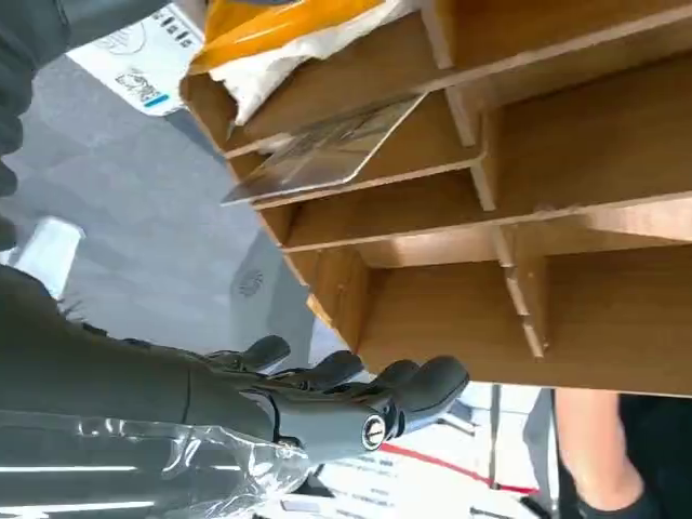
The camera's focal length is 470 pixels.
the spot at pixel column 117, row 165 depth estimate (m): 1.918
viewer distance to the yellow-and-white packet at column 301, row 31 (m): 0.157
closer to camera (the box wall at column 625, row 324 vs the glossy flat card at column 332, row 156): glossy flat card
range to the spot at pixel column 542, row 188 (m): 0.160
